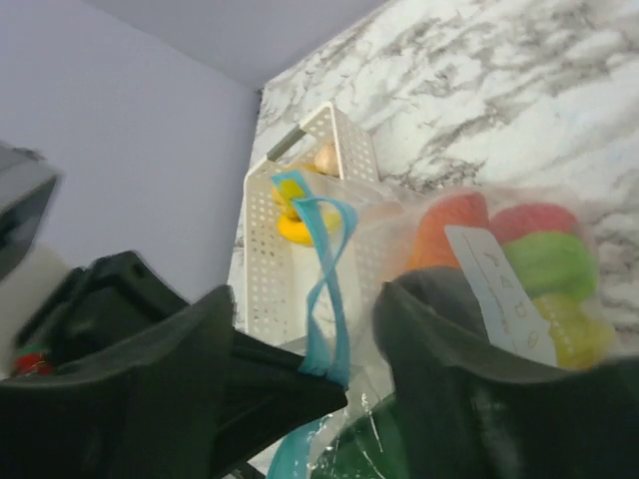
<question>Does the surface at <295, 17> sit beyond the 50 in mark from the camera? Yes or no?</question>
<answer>No.</answer>
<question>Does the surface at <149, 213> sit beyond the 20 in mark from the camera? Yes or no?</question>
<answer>Yes.</answer>
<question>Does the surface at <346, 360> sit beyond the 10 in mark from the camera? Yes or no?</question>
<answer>No.</answer>
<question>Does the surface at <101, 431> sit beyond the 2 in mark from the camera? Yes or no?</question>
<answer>Yes.</answer>
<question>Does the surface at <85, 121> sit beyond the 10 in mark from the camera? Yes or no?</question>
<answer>Yes.</answer>
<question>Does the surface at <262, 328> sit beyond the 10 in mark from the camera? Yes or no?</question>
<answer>Yes.</answer>
